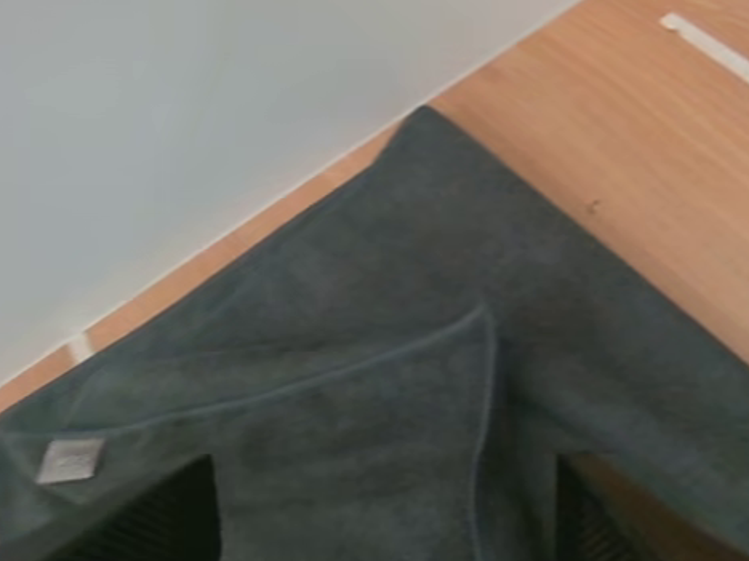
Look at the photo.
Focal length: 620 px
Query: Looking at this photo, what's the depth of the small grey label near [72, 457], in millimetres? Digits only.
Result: 358
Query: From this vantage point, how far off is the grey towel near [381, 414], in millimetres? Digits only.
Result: 324
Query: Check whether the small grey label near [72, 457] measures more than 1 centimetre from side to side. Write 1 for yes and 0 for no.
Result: 1
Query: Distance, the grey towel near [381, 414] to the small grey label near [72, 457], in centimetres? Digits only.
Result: 18.9
